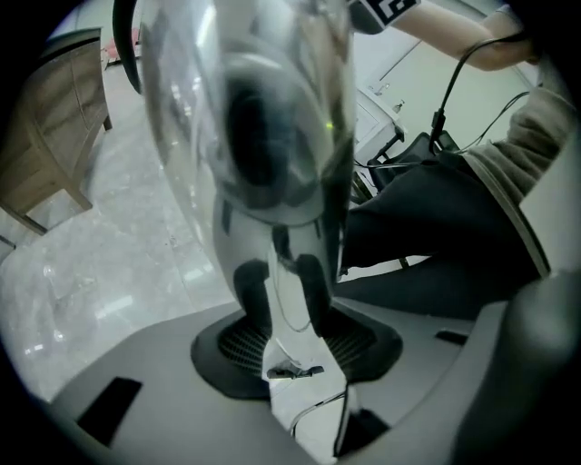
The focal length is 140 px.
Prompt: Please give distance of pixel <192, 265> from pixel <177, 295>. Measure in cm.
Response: 13.1 cm.

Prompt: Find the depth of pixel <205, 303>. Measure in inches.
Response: 17.5 in.

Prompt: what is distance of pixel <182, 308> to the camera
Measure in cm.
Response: 39.4 cm.

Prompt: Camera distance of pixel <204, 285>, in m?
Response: 0.470 m.

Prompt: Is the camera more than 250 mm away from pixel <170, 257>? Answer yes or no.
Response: Yes.

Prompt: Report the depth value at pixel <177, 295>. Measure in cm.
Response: 40.3 cm.

